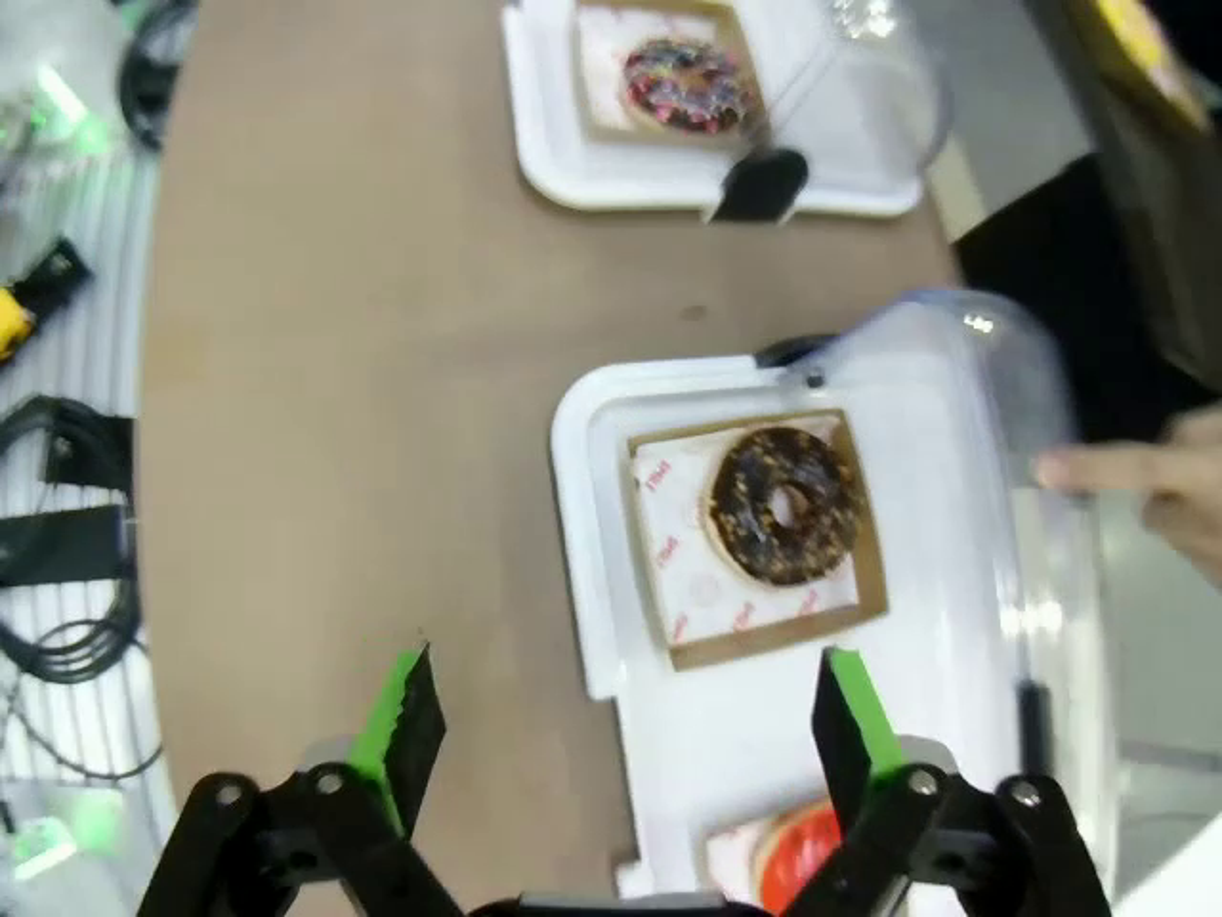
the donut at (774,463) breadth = 9.2 centimeters
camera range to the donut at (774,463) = 38.8 centimeters
